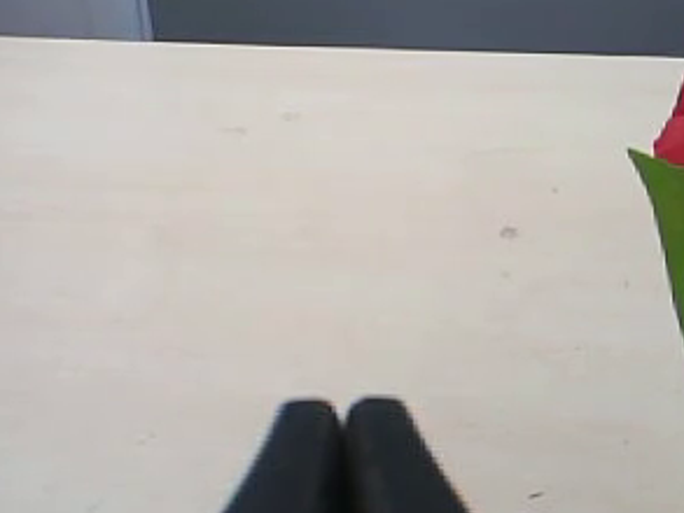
Compute the depth of the surface at <505, 1> in camera coordinates. Give it in millimeters. Number only. 1099
Does the surface at <197, 155> appear deeper in the image than the surface at <388, 318>? Return a boolean. true
Which would the camera see as farther away: the surface at <260, 246> or the surface at <601, 404>? surface at <260, 246>
What's the z-distance of the surface at <33, 378> from the camera in millimeters? Number only. 465
How much is the distance from the surface at <561, 486> to the surface at <505, 1> in millimeters? Number only. 770
please estimate depth for the surface at <561, 486>
Give it in millimeters. Number only. 407
Next, the distance between the surface at <197, 155> and the surface at <601, 404>. Give it in millimeters. Number only. 281
